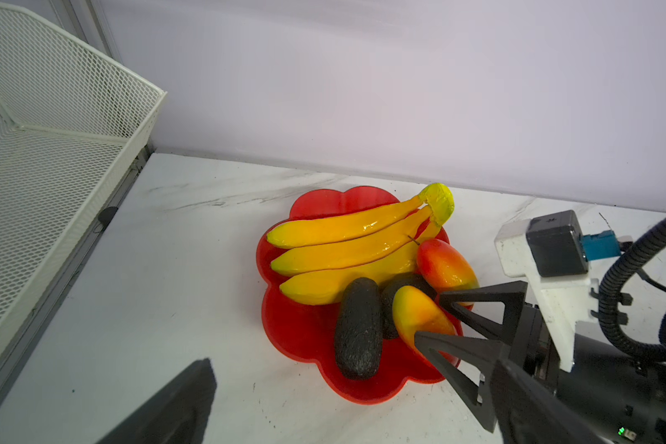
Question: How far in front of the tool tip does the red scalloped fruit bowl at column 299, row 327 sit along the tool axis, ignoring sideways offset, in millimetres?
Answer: ~155 millimetres

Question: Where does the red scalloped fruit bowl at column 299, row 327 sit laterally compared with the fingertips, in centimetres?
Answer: Left: 6 centimetres

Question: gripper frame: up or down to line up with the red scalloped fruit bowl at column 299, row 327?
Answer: Down

